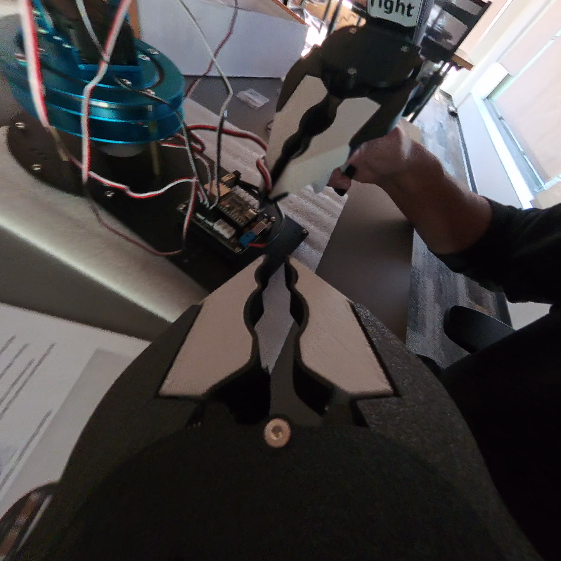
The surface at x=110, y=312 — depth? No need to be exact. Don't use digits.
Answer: Seventeen centimetres
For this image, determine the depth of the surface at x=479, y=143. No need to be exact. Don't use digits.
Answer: Two hundred ninety-three centimetres
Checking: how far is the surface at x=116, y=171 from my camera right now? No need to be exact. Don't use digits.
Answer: Twenty-two centimetres
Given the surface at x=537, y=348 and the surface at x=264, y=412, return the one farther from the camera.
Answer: The surface at x=537, y=348
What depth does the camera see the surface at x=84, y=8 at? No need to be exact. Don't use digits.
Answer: Fourteen centimetres
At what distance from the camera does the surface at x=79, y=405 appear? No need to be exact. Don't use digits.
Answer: Fourteen centimetres
